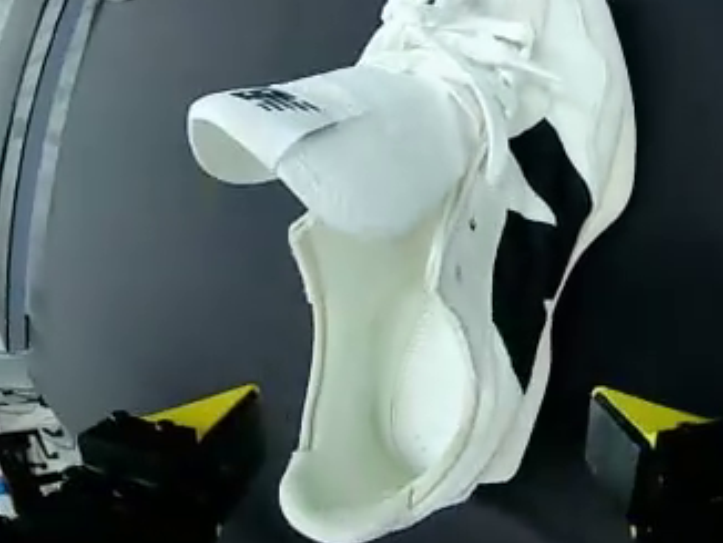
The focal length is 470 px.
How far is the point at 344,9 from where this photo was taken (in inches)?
11.53

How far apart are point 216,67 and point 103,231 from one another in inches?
10.16

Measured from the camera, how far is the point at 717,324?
0.170m

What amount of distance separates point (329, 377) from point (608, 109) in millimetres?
155

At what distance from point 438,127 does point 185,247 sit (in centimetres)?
31.8

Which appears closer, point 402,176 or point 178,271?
point 402,176

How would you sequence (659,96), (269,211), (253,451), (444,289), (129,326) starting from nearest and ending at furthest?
(253,451), (444,289), (659,96), (269,211), (129,326)

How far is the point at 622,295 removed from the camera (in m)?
0.198

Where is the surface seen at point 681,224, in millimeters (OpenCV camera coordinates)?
(149, -19, 180)

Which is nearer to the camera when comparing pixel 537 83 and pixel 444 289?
pixel 444 289

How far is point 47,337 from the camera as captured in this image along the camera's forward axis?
65.5 cm

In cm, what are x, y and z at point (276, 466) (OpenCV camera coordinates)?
(-6.8, 14.8, 33.0)

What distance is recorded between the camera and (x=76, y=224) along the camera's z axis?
0.560 metres

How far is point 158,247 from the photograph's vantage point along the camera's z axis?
0.420m

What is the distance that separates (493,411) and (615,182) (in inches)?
4.35

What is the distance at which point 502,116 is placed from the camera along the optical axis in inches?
5.40

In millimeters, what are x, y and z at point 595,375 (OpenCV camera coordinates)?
(113, 54, 206)

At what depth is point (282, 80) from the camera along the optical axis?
1.066ft

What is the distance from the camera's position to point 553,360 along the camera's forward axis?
21.8cm

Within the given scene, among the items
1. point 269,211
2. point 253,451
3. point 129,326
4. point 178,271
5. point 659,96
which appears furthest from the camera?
point 129,326

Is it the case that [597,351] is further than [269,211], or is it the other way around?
[269,211]

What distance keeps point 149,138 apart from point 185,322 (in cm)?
19.7

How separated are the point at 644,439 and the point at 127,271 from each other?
0.494 m
